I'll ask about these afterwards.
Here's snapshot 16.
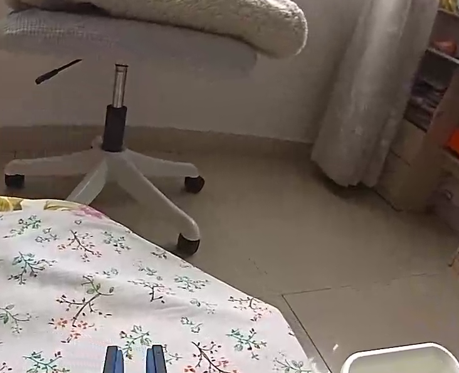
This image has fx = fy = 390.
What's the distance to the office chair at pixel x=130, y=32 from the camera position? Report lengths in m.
Looks like 0.59m.

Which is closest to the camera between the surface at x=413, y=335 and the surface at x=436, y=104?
Should be the surface at x=413, y=335.

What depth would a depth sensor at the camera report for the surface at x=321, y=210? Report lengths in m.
About 1.35m from the camera.

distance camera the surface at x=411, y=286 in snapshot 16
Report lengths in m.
About 1.10m.

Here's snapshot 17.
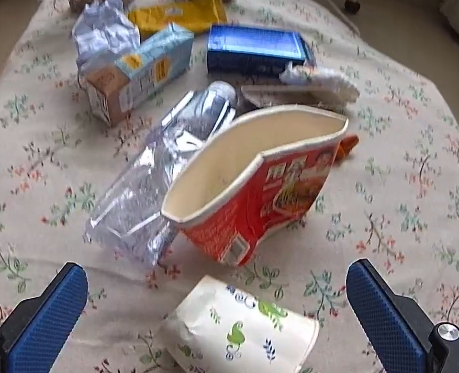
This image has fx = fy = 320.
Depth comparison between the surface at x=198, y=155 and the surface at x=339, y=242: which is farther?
The surface at x=339, y=242 is farther.

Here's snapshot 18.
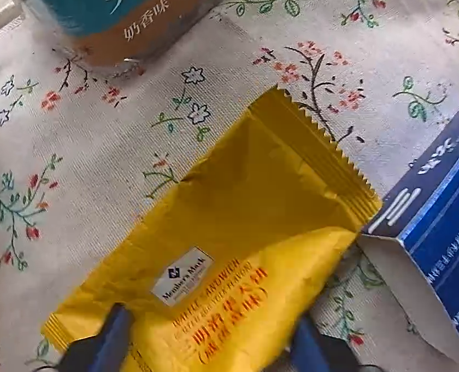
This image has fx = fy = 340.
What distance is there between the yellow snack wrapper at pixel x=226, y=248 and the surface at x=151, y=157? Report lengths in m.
I'd say 0.05m.

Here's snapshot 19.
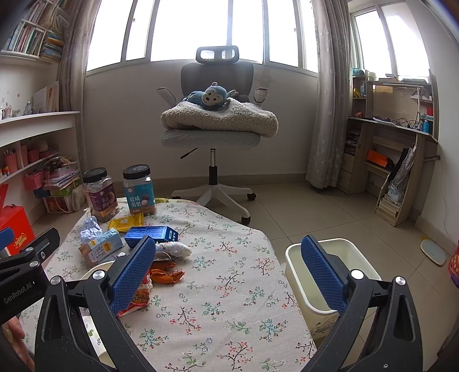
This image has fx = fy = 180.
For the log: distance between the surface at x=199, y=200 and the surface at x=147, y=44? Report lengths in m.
I get 1.30m.

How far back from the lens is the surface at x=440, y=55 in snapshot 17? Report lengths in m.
It's 1.00m away.

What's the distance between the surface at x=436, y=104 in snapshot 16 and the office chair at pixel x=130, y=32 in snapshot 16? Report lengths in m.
It's about 1.33m.

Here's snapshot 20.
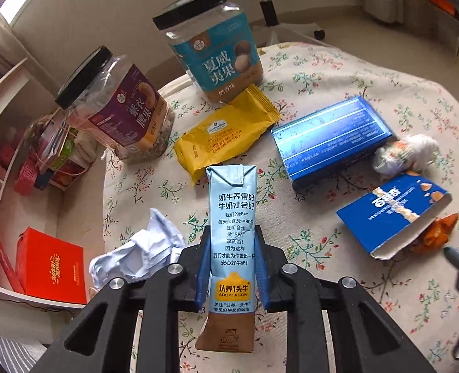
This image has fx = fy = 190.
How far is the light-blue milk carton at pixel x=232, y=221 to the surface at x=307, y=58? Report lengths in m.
Straight line: 0.29m.

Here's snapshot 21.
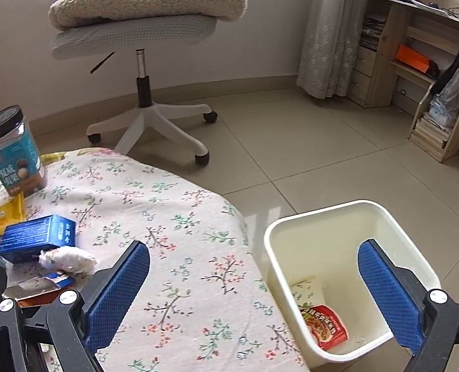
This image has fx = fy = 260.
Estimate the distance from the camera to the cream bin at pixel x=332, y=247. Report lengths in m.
Around 0.43m.

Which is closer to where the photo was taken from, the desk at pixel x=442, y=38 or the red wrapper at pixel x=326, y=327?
Closer: the red wrapper

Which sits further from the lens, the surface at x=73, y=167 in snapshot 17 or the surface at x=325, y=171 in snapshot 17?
The surface at x=73, y=167 in snapshot 17, by depth.

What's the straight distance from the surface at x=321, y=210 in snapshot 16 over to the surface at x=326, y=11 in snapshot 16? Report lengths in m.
Around 0.80m, point to point.

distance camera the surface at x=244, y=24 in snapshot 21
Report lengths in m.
Roughly 1.18m.

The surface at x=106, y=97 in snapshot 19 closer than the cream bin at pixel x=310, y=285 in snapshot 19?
No

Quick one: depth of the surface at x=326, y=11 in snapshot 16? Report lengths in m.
Somewhere near 1.44m.

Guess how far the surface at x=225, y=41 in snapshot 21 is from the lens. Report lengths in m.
Estimated at 1.21m.

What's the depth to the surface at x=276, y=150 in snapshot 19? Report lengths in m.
The camera is 1.53m from the surface at x=276, y=150 in snapshot 19.

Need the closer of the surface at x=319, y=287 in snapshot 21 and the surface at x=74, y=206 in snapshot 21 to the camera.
Looks like the surface at x=74, y=206 in snapshot 21.

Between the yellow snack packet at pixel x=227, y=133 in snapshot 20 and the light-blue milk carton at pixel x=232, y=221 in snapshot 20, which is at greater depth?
It's the yellow snack packet.

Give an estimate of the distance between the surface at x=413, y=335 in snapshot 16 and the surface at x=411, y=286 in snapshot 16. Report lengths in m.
Around 0.23m.

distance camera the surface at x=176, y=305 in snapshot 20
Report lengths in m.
Its depth is about 0.06m.

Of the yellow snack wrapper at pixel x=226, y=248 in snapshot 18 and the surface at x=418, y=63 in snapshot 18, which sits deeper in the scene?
The surface at x=418, y=63 in snapshot 18 lies farther out.

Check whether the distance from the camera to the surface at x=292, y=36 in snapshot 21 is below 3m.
Yes

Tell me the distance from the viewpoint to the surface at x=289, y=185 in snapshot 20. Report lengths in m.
Approximately 0.18m.

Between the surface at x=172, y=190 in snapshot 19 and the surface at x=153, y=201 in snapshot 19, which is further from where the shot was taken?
My answer is the surface at x=172, y=190 in snapshot 19.

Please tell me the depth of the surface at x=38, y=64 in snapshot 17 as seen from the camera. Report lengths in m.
About 0.32m from the camera.

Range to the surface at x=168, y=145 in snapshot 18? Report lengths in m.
About 0.13m from the camera.

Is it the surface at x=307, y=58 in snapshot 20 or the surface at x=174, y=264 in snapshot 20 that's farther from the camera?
The surface at x=307, y=58 in snapshot 20 is further away.

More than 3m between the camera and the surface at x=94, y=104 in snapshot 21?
No

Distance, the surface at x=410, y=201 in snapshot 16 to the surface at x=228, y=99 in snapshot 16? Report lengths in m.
Roughly 0.92m in a straight line.

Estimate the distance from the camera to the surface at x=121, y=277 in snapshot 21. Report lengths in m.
About 0.09m.

